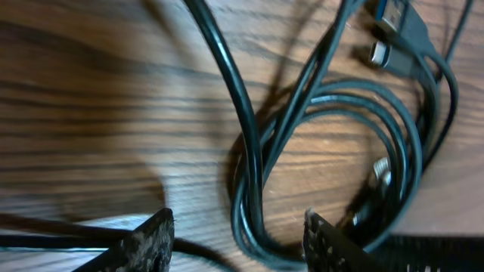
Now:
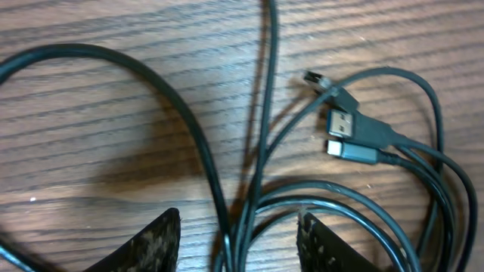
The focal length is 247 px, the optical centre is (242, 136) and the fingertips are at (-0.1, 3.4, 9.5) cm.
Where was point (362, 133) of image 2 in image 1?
[408, 30]
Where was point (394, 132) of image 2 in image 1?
[427, 40]
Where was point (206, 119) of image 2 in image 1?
out of view
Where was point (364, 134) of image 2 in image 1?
[409, 32]
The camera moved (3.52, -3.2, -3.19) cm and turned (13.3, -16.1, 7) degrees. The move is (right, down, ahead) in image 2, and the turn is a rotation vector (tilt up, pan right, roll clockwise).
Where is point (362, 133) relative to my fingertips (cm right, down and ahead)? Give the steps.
Match in image 1: (408, 30)
Lens distortion: small
Corrected for the turn = (408, 30) rotated by (-13.3, 16.1, -7) degrees = (497, 48)
Parallax in x = 497 - 362 = 135 px
Pixels from centre = 497 - 242 = 255 px
Depth = (focal length * move right - pixels from centre * move ahead) / parallax = (247 * 3.52 - 255 * (-3.19)) / 135 = (869.44 - (-813.45)) / 135 = 1682.89 / 135 = 12.5 cm
Right of the camera = (x - centre x) * depth / focal length = (362 - 242) * 12.5 / 247 = 6.1 cm
Down from the camera = (y - centre y) * depth / focal length = (133 - 136) * 12.5 / 247 = -0.2 cm
Offset = (right, down, depth) - fingertips = (6.1, -0.2, 12.5) - (-0.1, 3.4, 9.5) = (6.2, -3.6, 3.0) cm
Would closing now pinch that exact spot? no
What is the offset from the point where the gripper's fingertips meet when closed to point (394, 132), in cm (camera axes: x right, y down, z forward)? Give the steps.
Match in image 1: (427, 40)
Lens distortion: small
Corrected for the turn = (427, 40) rotated by (-13.3, 16.1, -7) degrees = (529, 53)
Parallax in x = 529 - 394 = 135 px
Pixels from centre = 529 - 242 = 287 px
Depth = (focal length * move right - pixels from centre * move ahead) / parallax = (247 * 3.52 - 287 * (-3.19)) / 135 = (869.44 - (-915.53)) / 135 = 1784.97 / 135 = 13.2 cm
Right of the camera = (x - centre x) * depth / focal length = (394 - 242) * 13.2 / 247 = 8.1 cm
Down from the camera = (y - centre y) * depth / focal length = (132 - 136) * 13.2 / 247 = -0.2 cm
Offset = (right, down, depth) - fingertips = (8.1, -0.2, 13.2) - (-0.1, 3.4, 9.5) = (8.2, -3.6, 3.7) cm
Would closing now pinch that exact spot? no
